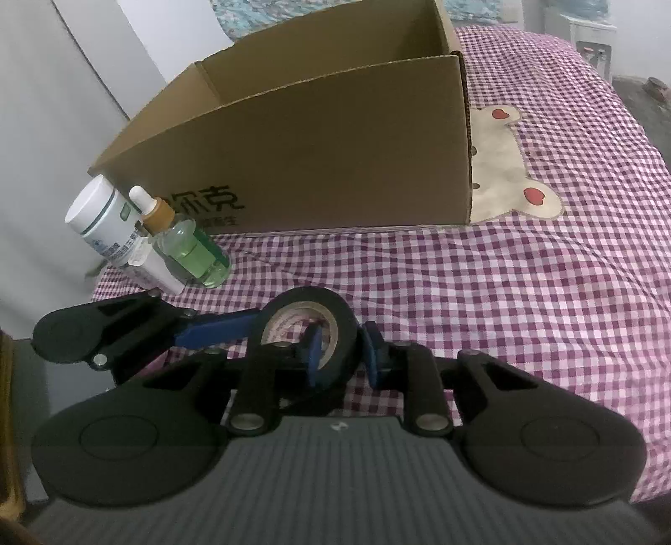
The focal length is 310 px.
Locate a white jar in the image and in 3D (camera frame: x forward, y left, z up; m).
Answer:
(106, 221), at (0.195, 0.191, 0.032)

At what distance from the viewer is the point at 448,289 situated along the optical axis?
0.192 m

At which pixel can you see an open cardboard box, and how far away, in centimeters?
(318, 159), 18.7 centimeters

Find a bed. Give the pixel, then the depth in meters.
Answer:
(503,293), 0.177 meters

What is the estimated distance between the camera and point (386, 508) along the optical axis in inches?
1.38

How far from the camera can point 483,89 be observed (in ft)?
0.986

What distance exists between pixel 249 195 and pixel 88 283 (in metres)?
1.173

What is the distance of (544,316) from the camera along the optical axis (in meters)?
0.159

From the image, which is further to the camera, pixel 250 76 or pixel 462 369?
pixel 250 76

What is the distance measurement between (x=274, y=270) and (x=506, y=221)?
0.178m

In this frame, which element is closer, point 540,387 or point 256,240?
point 540,387

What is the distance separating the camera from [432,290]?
0.195 metres

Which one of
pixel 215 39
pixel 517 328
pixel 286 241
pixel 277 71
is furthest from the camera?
pixel 215 39

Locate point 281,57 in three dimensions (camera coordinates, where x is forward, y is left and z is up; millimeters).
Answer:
(327, 79, 261)

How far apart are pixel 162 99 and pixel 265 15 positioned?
1.330 meters

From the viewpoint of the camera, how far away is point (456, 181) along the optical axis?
0.598ft

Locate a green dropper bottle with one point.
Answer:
(188, 247)

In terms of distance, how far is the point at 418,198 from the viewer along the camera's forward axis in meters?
0.202

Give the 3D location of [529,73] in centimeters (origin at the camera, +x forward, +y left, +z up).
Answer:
(30.4, -25.1, 25.4)

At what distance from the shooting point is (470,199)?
19.4cm

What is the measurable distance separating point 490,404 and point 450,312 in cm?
12.9
